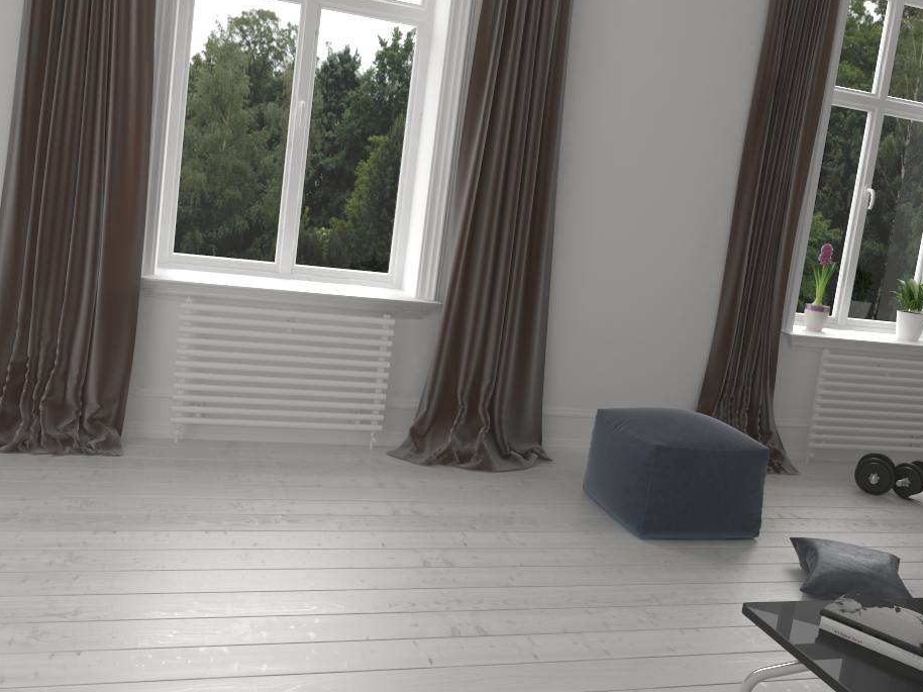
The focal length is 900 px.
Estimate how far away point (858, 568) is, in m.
3.019
